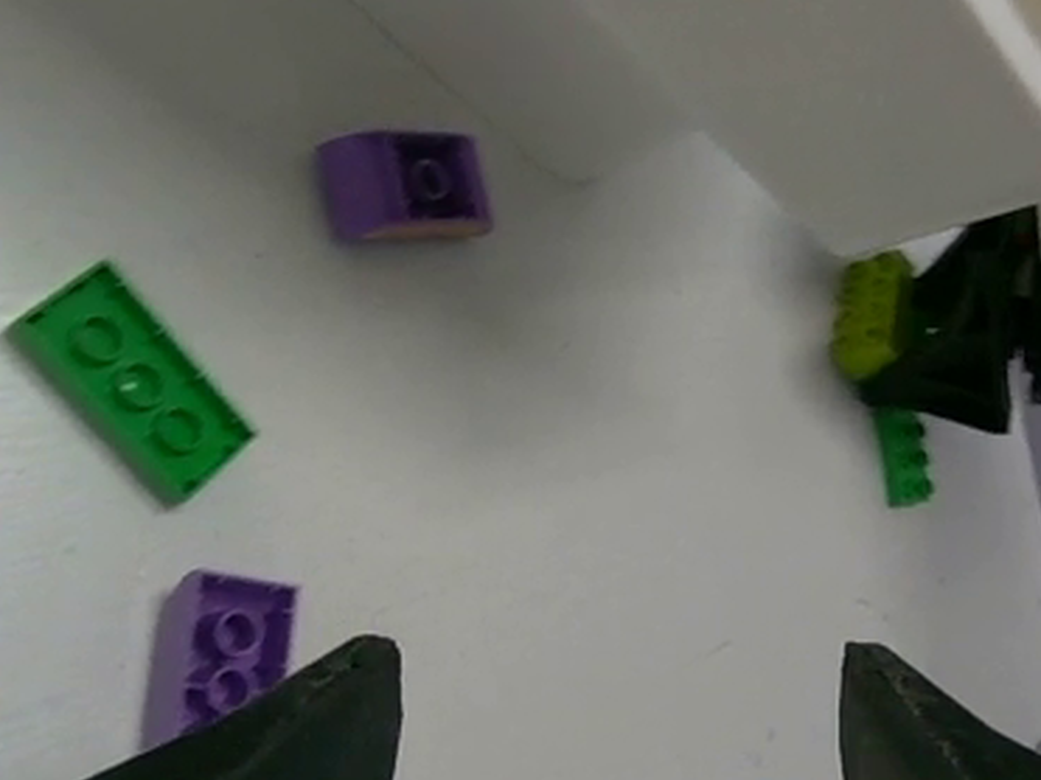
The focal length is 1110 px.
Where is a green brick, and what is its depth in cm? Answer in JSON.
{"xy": [93, 335], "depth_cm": 30.1}
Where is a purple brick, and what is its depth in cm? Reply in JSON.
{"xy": [391, 186], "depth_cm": 36.0}
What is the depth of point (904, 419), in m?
0.61
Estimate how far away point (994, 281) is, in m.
0.48
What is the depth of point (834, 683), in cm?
55.2
